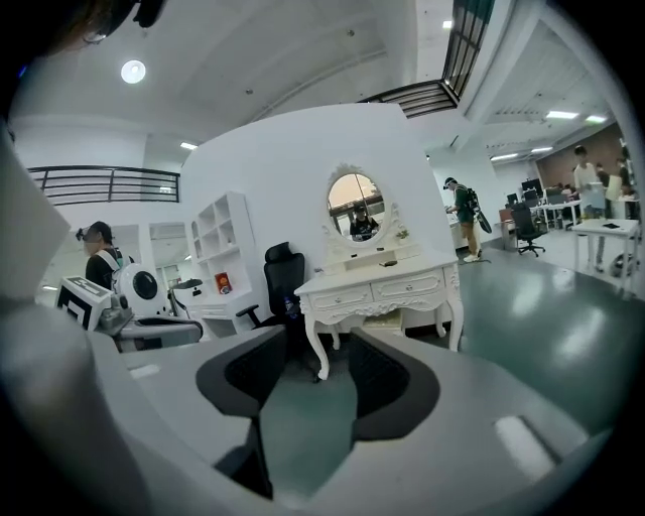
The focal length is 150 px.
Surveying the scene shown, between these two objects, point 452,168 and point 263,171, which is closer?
point 263,171

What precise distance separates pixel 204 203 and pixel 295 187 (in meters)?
1.653

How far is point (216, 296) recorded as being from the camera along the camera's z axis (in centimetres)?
164.5

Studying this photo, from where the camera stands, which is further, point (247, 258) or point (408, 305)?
point (247, 258)

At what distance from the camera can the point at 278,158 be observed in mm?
1444

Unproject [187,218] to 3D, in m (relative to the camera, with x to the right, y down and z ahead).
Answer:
(-2.262, -0.622, 2.090)

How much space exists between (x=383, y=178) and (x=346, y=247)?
0.625m

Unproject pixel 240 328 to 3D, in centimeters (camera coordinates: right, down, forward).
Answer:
(-75.8, 69.8, 126.9)

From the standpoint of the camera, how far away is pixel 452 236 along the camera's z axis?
948 millimetres

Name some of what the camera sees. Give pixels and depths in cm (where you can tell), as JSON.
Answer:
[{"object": "round ceiling lamp", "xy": [131, 71]}, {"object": "curved white wall", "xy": [303, 151], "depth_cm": 131.7}, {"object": "oval mirror", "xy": [353, 208]}]

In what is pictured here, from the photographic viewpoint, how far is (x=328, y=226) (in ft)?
4.140

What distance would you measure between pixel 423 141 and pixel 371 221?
164.65 inches

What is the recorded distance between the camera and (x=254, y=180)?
1.595m

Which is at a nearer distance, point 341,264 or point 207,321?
point 341,264

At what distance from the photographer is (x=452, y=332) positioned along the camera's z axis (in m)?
0.682

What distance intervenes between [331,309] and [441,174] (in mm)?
4369

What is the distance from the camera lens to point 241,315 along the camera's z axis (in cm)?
120.6

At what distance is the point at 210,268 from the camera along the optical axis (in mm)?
1768
